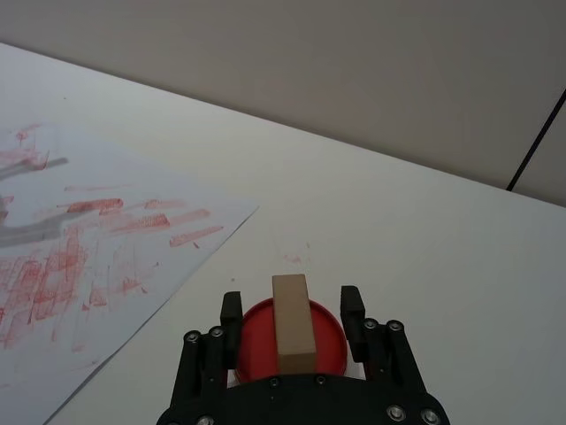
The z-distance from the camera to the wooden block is 12.9 centimeters.
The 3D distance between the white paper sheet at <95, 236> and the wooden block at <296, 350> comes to 20.4 centimeters.
